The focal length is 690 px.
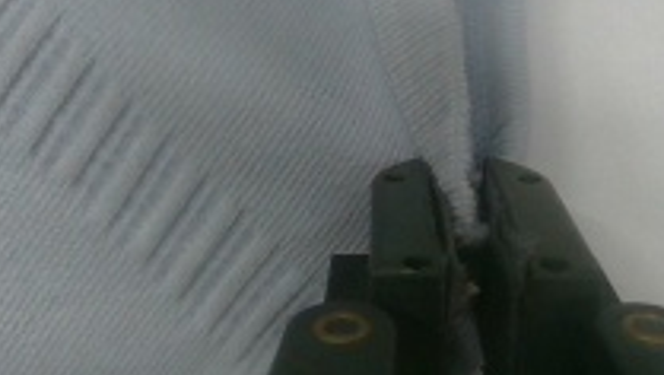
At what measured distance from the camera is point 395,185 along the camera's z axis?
3.86 inches

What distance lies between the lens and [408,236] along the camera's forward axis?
0.277 feet

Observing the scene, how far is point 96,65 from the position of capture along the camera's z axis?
126 millimetres

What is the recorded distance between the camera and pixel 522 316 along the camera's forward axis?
0.07m

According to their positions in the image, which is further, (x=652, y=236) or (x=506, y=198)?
(x=652, y=236)

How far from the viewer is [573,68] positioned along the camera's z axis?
5.81 inches

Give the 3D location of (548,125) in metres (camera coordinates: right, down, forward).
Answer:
(0.045, -0.013, 0.141)

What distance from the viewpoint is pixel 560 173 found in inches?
5.41

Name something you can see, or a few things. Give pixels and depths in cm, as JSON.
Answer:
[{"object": "ribbed hem", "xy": [414, 74], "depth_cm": 11.8}]

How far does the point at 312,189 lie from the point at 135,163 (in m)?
0.03

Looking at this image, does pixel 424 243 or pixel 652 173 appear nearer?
pixel 424 243

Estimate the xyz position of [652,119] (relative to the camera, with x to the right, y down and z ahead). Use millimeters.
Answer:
(69, -15, 143)

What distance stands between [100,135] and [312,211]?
1.54 inches

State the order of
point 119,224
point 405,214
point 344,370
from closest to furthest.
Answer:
1. point 344,370
2. point 405,214
3. point 119,224

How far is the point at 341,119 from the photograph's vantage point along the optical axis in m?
0.12

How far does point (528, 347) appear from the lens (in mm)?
75

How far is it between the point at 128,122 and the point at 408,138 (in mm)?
49

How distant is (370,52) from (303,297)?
0.148ft
